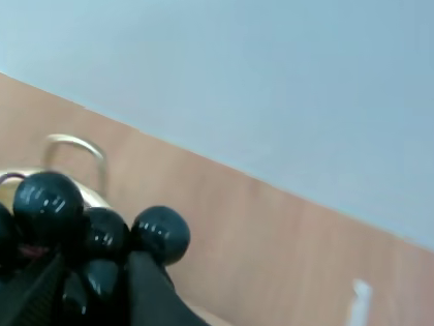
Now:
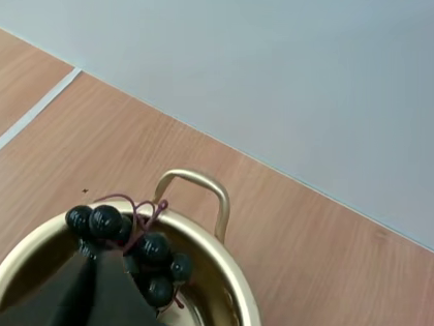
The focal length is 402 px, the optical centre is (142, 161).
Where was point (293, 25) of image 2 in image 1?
[146, 5]
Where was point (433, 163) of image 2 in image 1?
[274, 113]
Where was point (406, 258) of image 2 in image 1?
[275, 202]
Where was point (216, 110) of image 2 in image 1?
[106, 91]
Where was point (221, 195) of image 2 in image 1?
[98, 155]
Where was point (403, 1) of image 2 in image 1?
out of view
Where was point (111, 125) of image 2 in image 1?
[15, 115]
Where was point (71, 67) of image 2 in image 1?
out of view
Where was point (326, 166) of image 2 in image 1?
[201, 130]
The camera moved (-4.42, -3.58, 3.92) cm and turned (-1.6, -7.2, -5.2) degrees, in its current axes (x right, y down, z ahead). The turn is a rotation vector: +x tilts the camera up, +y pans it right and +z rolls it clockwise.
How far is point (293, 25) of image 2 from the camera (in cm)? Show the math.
In image 1: (146, 5)
Lens distortion: small
With the camera's turn undone = (146, 5) rotated by (1.6, 7.2, 5.2) degrees = (212, -7)
Parallax in x = 212 − 293 = -81 px
Pixels from centre = 212 − 142 = 70 px
Depth = (focal length × move right − pixels from centre × move ahead) ÷ parallax = (402 × (-4.42) − 70 × 3.92) ÷ (-81) = (-1776.84 − 274.4) ÷ (-81) = -2051.24 ÷ (-81) = 25.3 cm
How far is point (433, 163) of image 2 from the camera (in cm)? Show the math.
In image 1: (274, 113)
Lens distortion: too large to triangulate
Depth ≈ 26.1 cm
